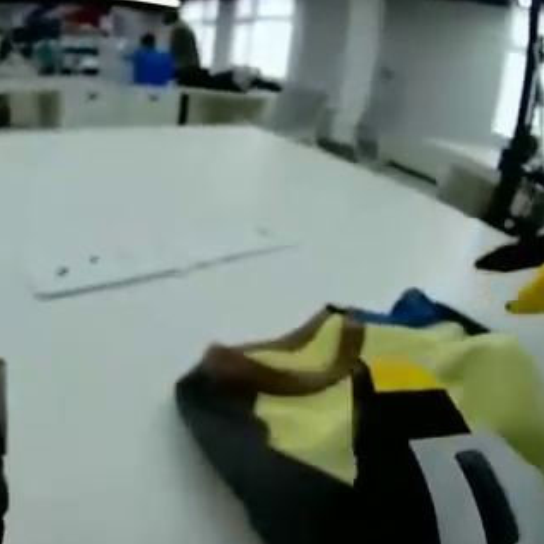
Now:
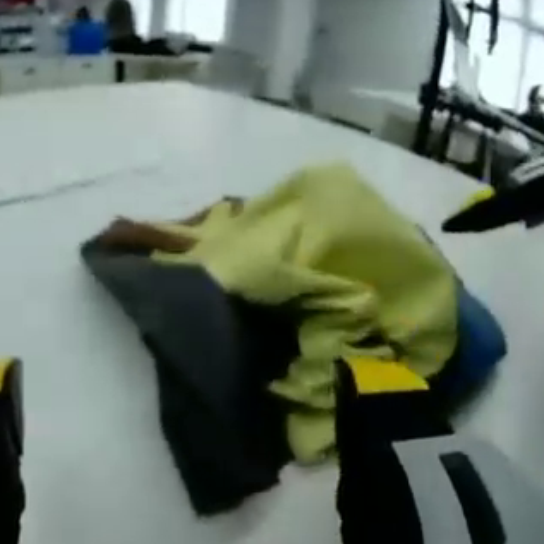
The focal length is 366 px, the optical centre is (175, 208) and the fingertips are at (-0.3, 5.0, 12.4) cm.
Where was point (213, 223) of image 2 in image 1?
[321, 351]
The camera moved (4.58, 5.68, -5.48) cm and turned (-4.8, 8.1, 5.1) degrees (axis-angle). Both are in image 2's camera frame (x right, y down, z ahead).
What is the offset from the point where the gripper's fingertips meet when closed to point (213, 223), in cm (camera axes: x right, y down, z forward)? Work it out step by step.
Same point in image 1: (321, 351)
Lens distortion: too large to triangulate
Depth ≈ 29.3 cm
Right of the camera = (x - centre x) · depth / focal length = (213 - 175) · 29.3 / 366 = 3.0 cm
Down from the camera = (y - centre y) · depth / focal length = (223 - 208) · 29.3 / 366 = 1.2 cm
From the fingertips = (right, down, depth) - fingertips = (3.0, 1.2, 29.3) - (-0.3, 5.0, 12.4) = (3.3, -3.8, 16.9) cm
Would the fingertips close on that exact spot? no
